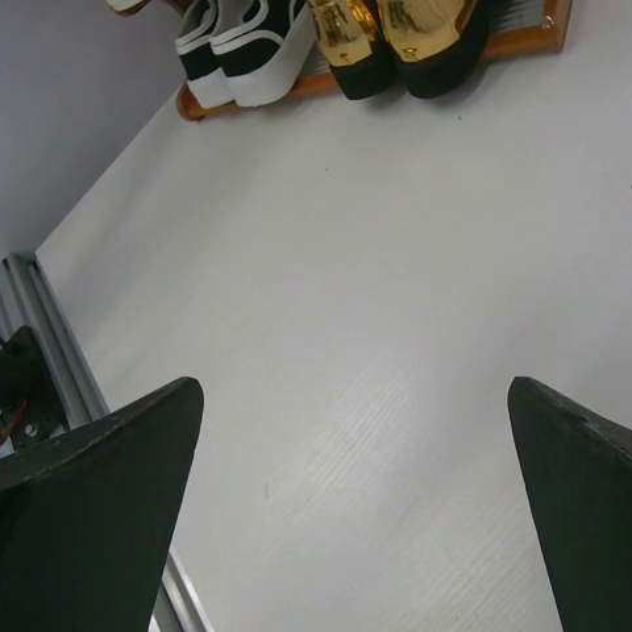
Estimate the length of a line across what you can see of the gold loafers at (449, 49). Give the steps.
True size: about 8.2 cm
Opposite edges: (393, 49), (483, 49)
Size in the image = 483 - 393 = 90 px
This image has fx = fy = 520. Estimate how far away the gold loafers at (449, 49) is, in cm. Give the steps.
Depth = focal length * true size / size in the image = 520 * 8.2 / 90 = 47.4 cm
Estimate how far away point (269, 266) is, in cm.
51.9
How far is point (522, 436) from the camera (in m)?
0.138
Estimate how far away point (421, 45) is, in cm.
43.3
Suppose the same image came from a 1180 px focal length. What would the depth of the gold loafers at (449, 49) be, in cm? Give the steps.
Depth = focal length * true size / size in the image = 1180 * 8.2 / 90 = 107.5 cm
